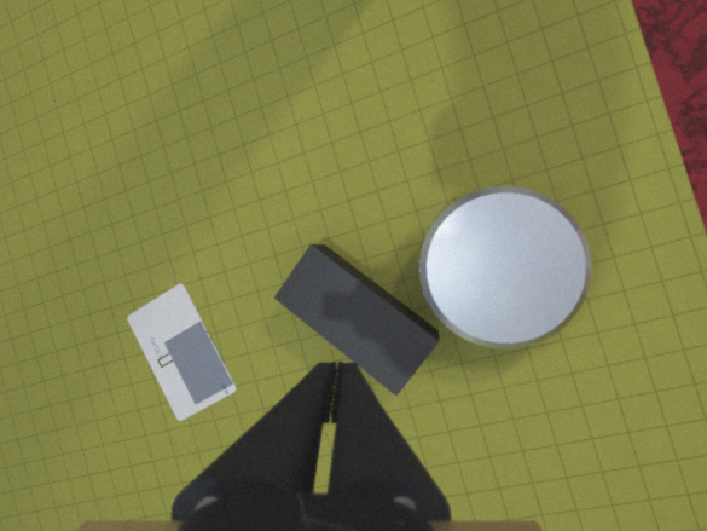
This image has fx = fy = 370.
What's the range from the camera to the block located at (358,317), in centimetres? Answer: 21.4 centimeters
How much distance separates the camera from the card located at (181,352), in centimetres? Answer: 27.1 centimeters
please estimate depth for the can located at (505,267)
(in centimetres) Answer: 18.8 centimeters
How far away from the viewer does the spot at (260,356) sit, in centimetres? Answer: 25.9 centimeters
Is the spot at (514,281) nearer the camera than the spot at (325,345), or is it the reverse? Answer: the spot at (514,281)
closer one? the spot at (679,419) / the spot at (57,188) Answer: the spot at (679,419)
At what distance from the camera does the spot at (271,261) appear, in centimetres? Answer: 25.4 centimeters
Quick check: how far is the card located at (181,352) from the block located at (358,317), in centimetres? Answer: 14.2 centimeters
